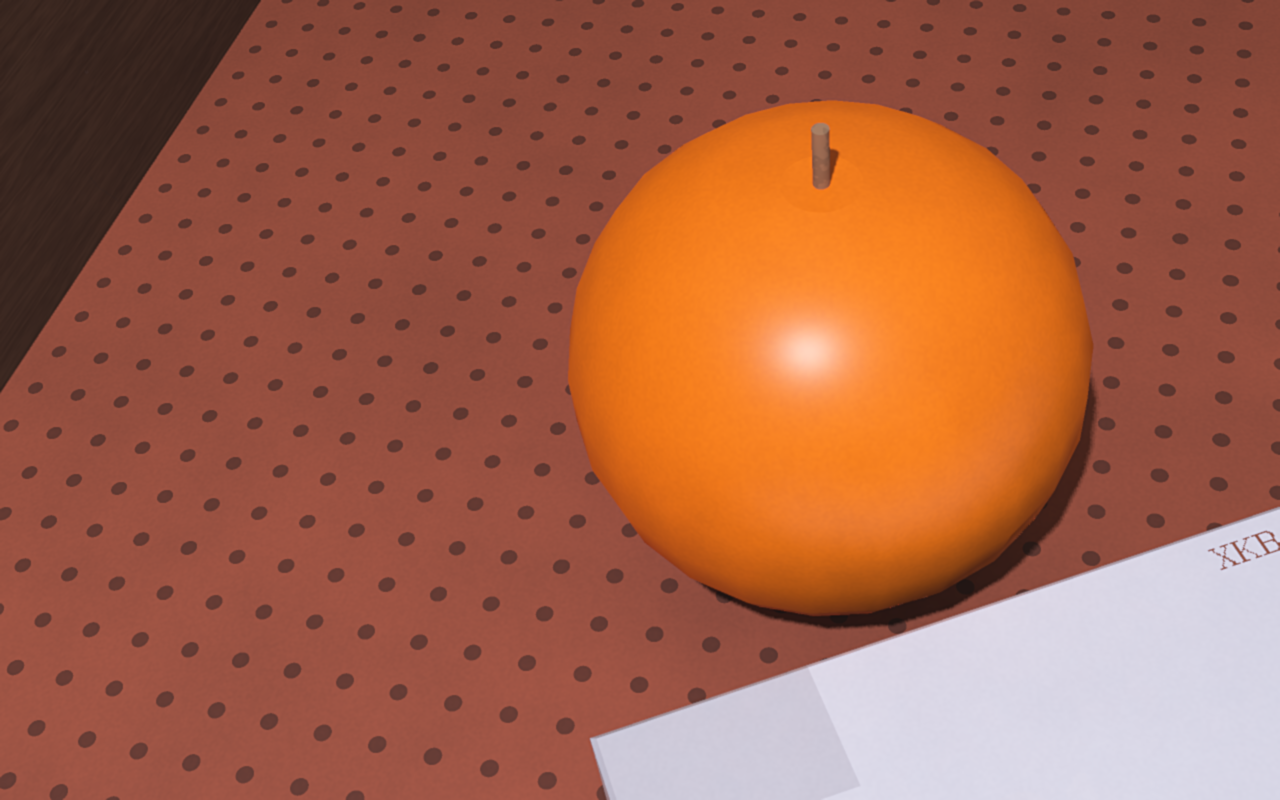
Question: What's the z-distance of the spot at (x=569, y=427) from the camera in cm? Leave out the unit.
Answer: 30

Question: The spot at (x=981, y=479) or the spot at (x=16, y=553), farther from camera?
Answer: spot at (x=16, y=553)

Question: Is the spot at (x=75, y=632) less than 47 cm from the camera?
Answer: yes

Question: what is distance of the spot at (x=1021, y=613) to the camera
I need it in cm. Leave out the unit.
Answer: 22

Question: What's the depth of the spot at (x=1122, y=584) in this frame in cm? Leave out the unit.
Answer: 22

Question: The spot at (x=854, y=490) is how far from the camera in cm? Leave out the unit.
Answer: 22

